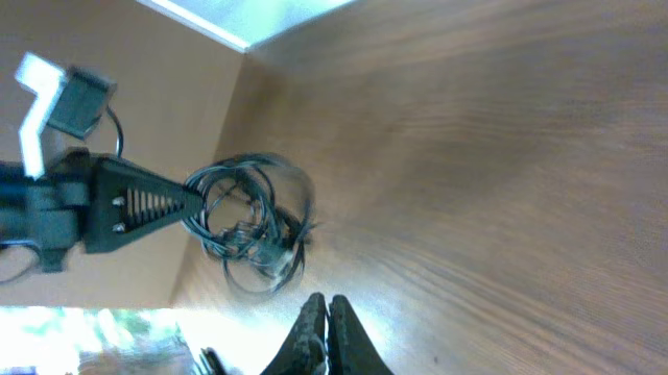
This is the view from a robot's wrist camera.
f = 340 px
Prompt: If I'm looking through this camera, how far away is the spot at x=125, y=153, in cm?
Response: 89.4 cm

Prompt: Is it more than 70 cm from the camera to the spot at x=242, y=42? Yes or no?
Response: yes

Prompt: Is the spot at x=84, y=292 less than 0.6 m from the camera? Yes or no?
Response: no

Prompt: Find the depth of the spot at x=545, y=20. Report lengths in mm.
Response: 333 mm

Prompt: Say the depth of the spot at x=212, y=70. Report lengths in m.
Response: 0.984 m

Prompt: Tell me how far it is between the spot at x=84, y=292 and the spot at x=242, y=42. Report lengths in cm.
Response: 82.3 cm

